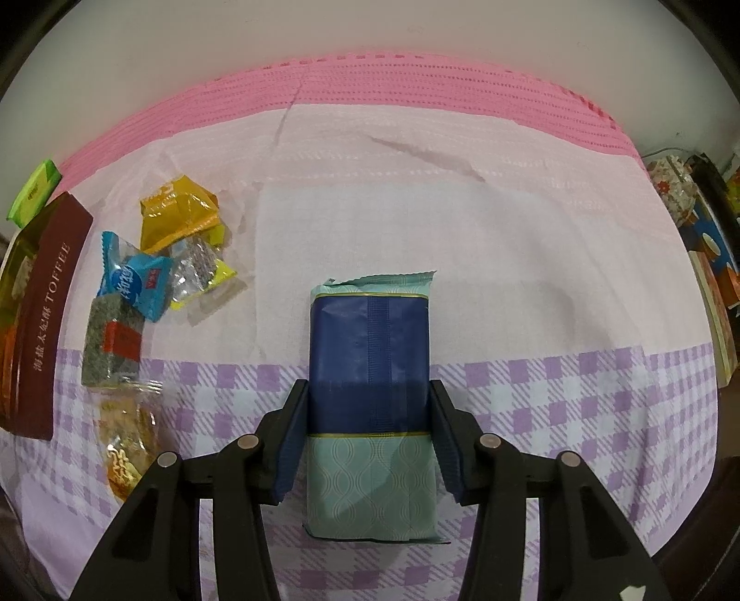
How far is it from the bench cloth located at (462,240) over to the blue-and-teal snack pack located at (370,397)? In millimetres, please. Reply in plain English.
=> The distance is about 100 mm.
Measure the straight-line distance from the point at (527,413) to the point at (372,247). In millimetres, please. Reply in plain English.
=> Roughly 114 mm.
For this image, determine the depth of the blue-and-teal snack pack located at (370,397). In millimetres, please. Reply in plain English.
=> 93 mm, roughly.
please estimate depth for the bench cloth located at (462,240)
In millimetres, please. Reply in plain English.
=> Close to 146 mm.
